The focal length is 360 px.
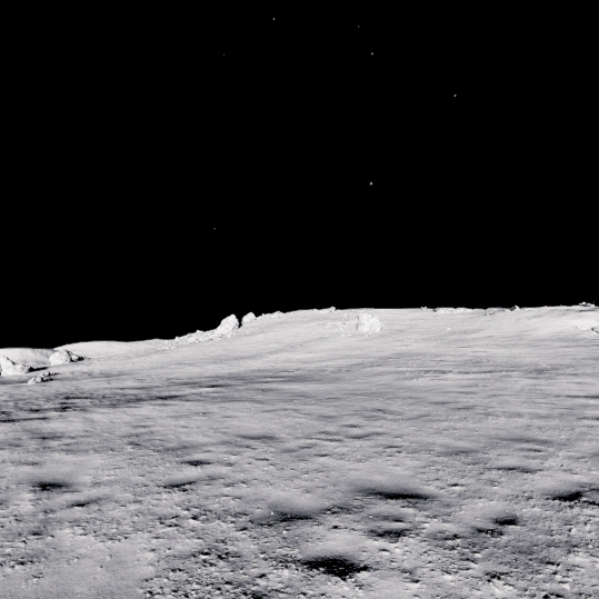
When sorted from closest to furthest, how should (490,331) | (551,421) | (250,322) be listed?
(551,421), (490,331), (250,322)

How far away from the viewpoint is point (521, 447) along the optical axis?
723 cm

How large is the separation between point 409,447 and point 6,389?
1155 inches

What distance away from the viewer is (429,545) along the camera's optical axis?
402 cm

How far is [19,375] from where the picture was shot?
1573 inches

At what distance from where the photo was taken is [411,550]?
393 cm

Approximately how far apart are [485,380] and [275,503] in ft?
44.9

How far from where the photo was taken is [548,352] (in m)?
23.9

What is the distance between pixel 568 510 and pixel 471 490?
3.79ft

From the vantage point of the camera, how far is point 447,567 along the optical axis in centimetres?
362

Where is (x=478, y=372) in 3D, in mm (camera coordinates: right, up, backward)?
(9051, -3734, -18046)

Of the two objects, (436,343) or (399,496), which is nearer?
(399,496)

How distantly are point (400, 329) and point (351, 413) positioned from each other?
33.3m

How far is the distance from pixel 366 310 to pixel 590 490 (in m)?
51.0

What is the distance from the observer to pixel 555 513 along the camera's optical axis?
15.0 feet

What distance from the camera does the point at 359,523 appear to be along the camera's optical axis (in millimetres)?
4524

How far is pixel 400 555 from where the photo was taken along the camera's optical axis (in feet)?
12.6

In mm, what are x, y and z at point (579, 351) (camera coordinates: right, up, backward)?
(18532, -3494, -23479)

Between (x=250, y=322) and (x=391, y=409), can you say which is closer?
(x=391, y=409)

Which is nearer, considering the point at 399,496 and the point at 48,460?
the point at 399,496

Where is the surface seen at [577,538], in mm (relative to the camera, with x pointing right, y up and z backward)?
(3085, -2655, -4030)

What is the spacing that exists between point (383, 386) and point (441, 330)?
2659cm

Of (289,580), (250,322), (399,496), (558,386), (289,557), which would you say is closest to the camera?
(289,580)
